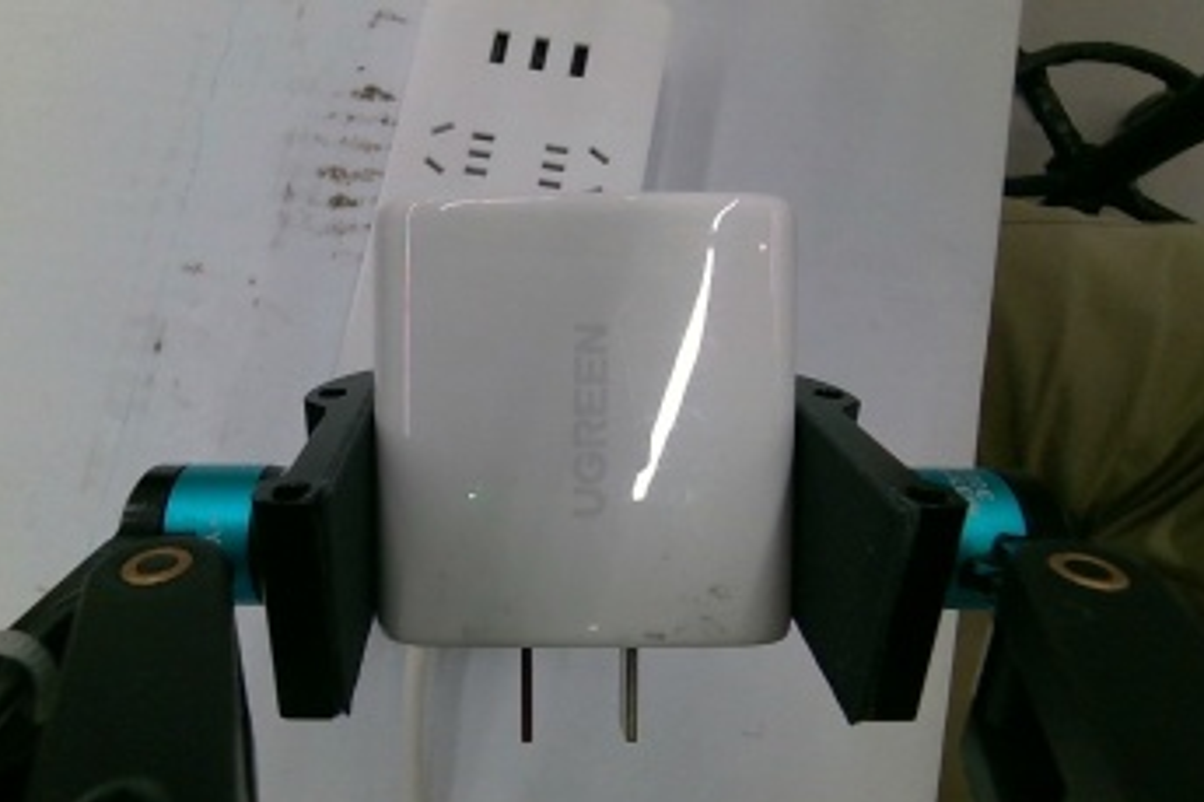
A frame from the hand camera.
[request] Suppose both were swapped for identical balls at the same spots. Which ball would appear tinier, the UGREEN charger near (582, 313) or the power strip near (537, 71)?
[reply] the power strip
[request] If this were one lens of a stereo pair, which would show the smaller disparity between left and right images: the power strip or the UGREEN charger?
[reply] the power strip
